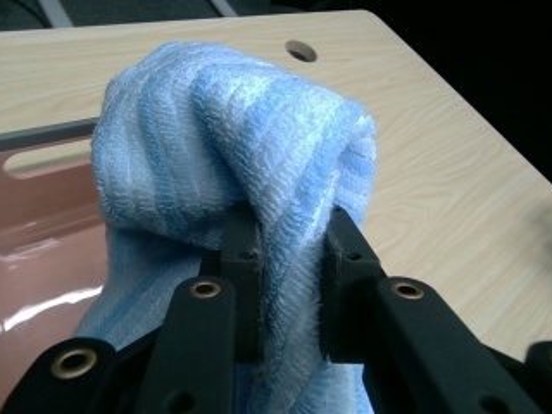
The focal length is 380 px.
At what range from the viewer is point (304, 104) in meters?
0.094

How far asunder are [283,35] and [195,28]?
0.136 m

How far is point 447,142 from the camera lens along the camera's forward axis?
553 millimetres

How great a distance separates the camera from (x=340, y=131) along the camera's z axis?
0.096 m

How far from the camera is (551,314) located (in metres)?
0.430

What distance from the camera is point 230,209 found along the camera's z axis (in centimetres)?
9.7

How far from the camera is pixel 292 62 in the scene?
518 millimetres

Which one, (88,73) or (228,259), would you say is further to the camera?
(88,73)

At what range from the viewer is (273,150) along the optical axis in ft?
0.295

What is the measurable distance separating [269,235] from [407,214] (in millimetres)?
376

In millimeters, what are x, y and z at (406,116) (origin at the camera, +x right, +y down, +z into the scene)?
(186, -130, 552)

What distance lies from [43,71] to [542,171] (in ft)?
2.710

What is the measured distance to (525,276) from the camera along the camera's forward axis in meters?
0.449

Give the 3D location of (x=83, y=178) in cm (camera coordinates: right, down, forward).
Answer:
(-13.9, -2.1, 26.0)

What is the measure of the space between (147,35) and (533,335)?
54.0 cm

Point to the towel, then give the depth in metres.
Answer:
(230,147), 0.094 metres

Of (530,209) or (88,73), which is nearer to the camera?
(88,73)

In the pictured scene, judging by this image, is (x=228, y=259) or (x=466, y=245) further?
(x=466, y=245)
